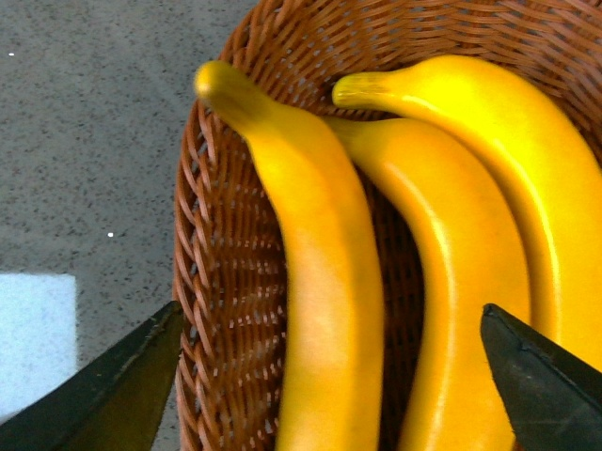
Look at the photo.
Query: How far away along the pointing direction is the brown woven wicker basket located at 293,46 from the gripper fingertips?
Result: 0.117m
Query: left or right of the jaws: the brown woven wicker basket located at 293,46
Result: left
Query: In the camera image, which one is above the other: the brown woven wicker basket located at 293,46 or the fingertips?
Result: the brown woven wicker basket located at 293,46
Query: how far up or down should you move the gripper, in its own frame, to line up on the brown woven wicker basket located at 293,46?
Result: up: 0.057m
